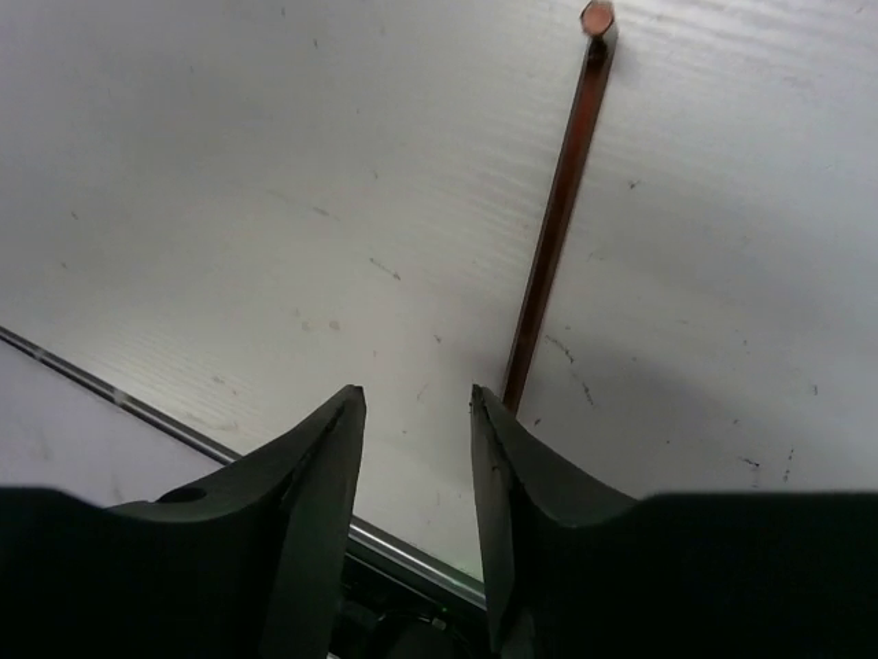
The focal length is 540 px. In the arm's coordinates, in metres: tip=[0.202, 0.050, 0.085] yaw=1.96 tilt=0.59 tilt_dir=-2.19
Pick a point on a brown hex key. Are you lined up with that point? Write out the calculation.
Brown hex key: at (598, 19)
Going straight down, the gripper lands at: (489, 308)
Offset right in the picture ≈ 0.035 m
Offset up in the picture ≈ 0.095 m
Picture right, in the arm's axes = (cos(yaw), sin(yaw)) = (cos(1.96), sin(1.96)) = (-0.379, 0.925)
Picture up, in the arm's axes = (-sin(yaw), cos(yaw)) = (-0.925, -0.379)
Move = offset right × picture right + offset up × picture up = 0.035 × (-0.379, 0.925) + 0.095 × (-0.925, -0.379) = (-0.101, -0.004) m
Target = tip + move = (0.202, 0.050) + (-0.101, -0.004) = (0.101, 0.046) m
Distance to move = √((-0.101)² + (-0.004)²) = 0.101 m
Lined up (within 0.02 m)? 0.101 ≥ 0.02, so no
